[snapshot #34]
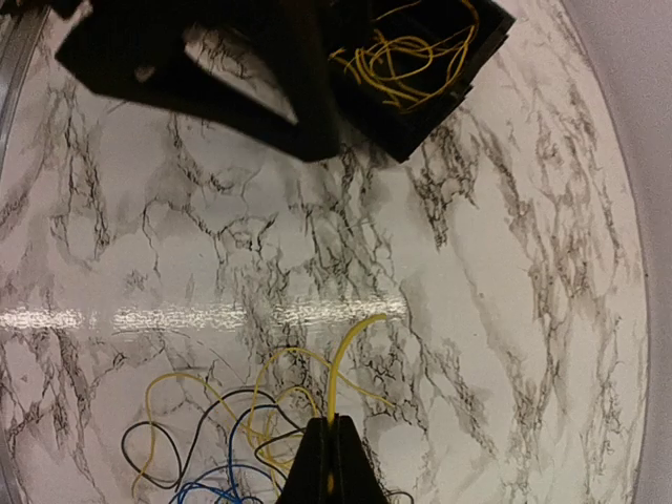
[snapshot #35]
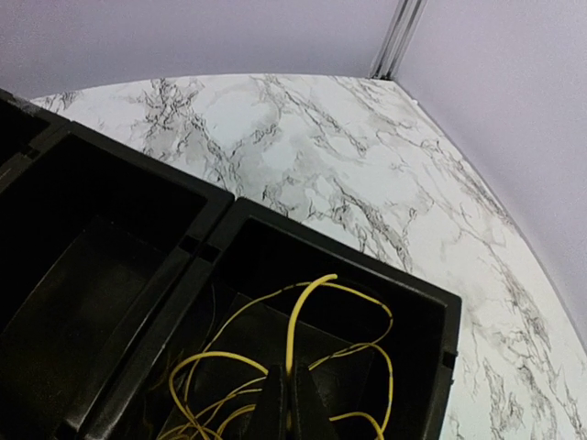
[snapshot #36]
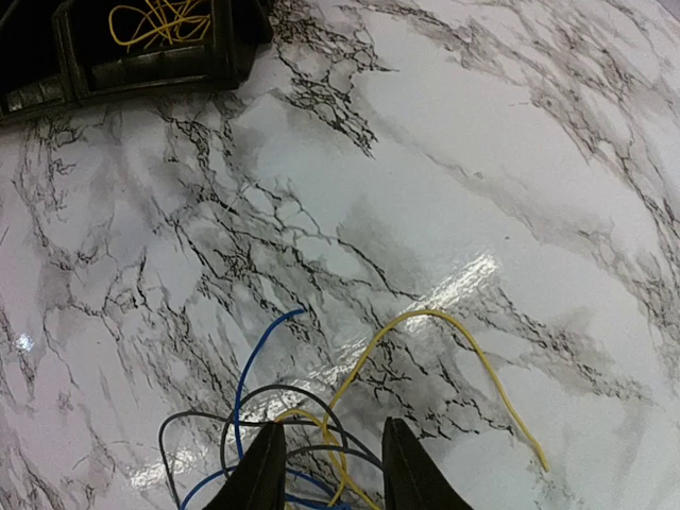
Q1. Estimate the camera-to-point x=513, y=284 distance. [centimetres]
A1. 15.4 centimetres

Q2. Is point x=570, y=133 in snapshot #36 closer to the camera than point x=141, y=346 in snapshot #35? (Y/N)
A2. N

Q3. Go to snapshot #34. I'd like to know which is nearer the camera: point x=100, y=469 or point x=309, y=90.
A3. point x=309, y=90

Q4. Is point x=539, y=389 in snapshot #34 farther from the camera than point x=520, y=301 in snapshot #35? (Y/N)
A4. Y

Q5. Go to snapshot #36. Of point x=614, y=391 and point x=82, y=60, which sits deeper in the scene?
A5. point x=82, y=60

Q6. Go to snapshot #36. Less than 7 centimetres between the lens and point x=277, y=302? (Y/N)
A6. N

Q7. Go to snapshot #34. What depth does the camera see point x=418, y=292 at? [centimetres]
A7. 27.7 centimetres

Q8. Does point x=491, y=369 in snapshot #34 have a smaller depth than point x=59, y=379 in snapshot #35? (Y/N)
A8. N

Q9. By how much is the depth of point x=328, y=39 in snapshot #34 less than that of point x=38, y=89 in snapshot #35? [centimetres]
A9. 17.5 centimetres

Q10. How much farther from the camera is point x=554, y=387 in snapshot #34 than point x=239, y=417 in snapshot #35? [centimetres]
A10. 14.4 centimetres

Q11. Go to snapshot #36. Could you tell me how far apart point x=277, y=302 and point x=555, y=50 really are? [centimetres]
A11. 22.5 centimetres

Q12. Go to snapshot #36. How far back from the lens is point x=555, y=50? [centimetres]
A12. 17.8 centimetres

